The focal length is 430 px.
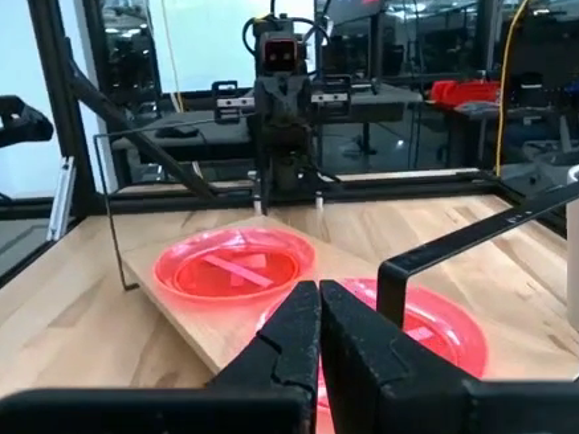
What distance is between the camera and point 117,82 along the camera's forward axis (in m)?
3.41

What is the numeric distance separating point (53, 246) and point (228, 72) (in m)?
2.59

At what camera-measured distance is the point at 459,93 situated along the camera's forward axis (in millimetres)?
2522

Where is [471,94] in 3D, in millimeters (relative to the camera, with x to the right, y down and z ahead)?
(1033, -698, 2492)

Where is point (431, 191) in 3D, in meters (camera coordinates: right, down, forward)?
(0.249, -0.045, 0.766)

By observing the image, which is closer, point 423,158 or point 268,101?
point 268,101

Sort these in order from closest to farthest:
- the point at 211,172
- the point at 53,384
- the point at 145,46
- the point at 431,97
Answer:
the point at 53,384
the point at 211,172
the point at 431,97
the point at 145,46

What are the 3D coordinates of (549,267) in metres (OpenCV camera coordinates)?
(0.300, 0.059, 0.503)

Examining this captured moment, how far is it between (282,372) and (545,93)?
8.318ft

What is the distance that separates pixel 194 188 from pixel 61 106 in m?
0.25

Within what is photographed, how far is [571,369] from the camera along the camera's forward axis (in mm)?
273

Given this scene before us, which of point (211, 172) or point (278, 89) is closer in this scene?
point (278, 89)

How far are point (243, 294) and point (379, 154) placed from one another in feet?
10.93

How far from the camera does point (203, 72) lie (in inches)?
117.94

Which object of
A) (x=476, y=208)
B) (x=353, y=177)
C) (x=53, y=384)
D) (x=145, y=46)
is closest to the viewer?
(x=53, y=384)

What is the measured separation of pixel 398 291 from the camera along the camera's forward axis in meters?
0.13

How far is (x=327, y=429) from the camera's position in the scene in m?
0.23

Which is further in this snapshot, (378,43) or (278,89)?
(378,43)

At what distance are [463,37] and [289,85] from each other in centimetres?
335.5

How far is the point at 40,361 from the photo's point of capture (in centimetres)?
37.9

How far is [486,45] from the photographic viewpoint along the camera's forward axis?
11.055ft

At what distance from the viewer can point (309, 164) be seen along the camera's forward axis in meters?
0.77

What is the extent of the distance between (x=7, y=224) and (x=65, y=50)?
33.1 cm
